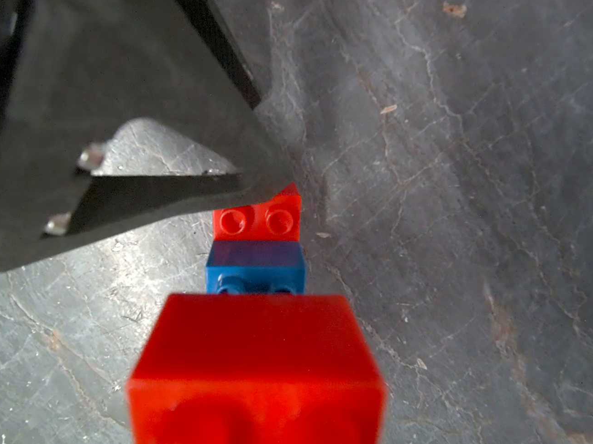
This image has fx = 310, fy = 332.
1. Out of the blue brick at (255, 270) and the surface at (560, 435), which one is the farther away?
the surface at (560, 435)
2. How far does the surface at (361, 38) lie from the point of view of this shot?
~0.123 m
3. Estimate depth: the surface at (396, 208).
~0.139 m
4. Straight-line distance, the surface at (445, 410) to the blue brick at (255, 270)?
~0.132 m
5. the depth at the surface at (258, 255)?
~0.102 m
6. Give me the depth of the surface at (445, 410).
~0.165 m
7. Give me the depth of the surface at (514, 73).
~0.133 m
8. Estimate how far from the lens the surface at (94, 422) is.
~0.143 m
